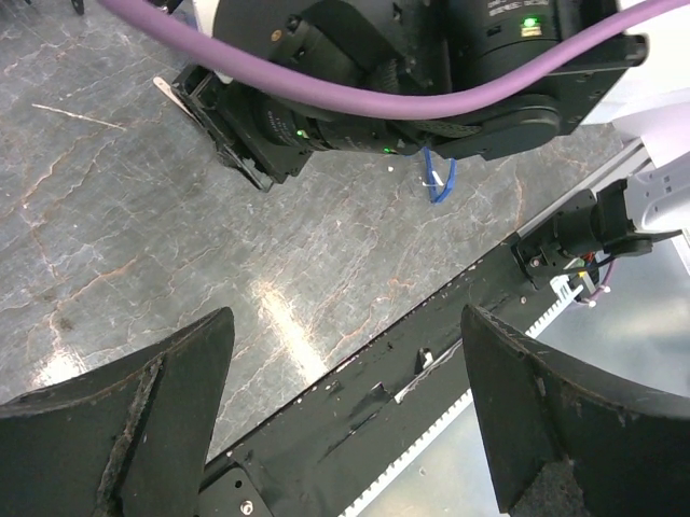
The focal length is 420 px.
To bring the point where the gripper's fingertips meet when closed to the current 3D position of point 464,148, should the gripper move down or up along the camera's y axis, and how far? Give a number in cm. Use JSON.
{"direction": "up", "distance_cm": 7.3}

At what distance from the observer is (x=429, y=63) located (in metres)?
0.19

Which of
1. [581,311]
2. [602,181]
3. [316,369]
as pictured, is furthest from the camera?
[602,181]

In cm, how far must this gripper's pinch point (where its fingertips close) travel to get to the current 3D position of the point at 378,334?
31.2

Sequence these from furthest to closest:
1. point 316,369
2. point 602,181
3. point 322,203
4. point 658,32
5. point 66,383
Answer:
1. point 602,181
2. point 322,203
3. point 316,369
4. point 658,32
5. point 66,383

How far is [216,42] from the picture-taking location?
111mm

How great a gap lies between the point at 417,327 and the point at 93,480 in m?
0.42

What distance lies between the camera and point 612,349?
61.0 centimetres

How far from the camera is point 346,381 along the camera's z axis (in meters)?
0.42

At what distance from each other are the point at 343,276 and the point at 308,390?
120 millimetres

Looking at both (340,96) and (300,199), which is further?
(300,199)

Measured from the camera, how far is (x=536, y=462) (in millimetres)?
87

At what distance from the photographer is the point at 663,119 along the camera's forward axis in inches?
27.58

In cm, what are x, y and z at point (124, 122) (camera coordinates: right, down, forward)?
(-20.2, -12.4, 37.4)

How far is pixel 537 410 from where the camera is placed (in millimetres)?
87

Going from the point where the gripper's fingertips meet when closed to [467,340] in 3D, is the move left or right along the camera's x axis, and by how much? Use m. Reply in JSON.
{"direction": "right", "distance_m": 0.040}

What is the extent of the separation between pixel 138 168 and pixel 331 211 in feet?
0.62

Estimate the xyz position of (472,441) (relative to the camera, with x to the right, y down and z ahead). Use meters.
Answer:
(0.140, 0.207, 0.479)

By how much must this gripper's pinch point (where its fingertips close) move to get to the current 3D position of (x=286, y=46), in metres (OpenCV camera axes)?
(-0.022, -0.098, 0.007)

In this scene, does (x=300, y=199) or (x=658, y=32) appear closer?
(x=658, y=32)

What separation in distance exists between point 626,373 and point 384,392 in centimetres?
41.3

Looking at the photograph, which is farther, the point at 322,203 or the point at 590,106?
the point at 322,203

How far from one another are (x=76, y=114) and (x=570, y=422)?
0.42m

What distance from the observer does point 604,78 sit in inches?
6.66

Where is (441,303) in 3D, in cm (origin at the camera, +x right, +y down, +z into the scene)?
(10.6, 5.0, 49.2)

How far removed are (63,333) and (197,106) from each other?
0.21m

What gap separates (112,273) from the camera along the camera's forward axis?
0.35 m
